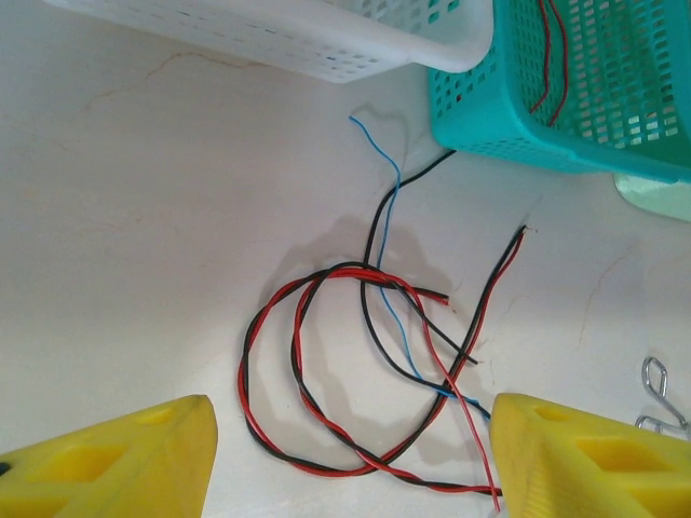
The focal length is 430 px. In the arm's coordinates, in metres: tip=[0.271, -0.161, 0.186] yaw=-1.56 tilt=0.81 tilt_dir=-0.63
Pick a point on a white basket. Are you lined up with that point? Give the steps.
White basket: pixel (332, 40)
Going straight down, the gripper lands at: (193, 366)
Error right in the image ≈ 0.034 m
Error up in the image ≈ 0.150 m
Image right, in the arm's axes = (cos(yaw), sin(yaw)) = (cos(-1.56), sin(-1.56)) = (0.011, -1.000)
Image up, in the arm's axes = (-sin(yaw), cos(yaw)) = (1.000, 0.011)
Move = error right × image right + error up × image up = 0.034 × (0.011, -1.000) + 0.150 × (1.000, 0.011) = (0.150, -0.032) m
New position = tip + move = (0.271, -0.161) + (0.150, -0.032) = (0.421, -0.193) m
Length of the move = √(0.150² + (-0.032)²) = 0.153 m
Lined up (within 0.02 m)? 0.153 ≥ 0.02, so no
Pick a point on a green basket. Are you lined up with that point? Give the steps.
Green basket: pixel (622, 123)
Going straight down, the gripper lands at: (193, 366)
Error right in the image ≈ 0.379 m
Error up in the image ≈ 0.214 m
Image right, in the arm's axes = (cos(yaw), sin(yaw)) = (cos(-1.56), sin(-1.56)) = (0.011, -1.000)
Image up, in the arm's axes = (-sin(yaw), cos(yaw)) = (1.000, 0.011)
Move = error right × image right + error up × image up = 0.379 × (0.011, -1.000) + 0.214 × (1.000, 0.011) = (0.218, -0.377) m
New position = tip + move = (0.271, -0.161) + (0.218, -0.377) = (0.489, -0.538) m
Length of the move = √(0.218² + (-0.377)²) = 0.435 m
Lined up (within 0.02 m)? 0.435 ≥ 0.02, so no
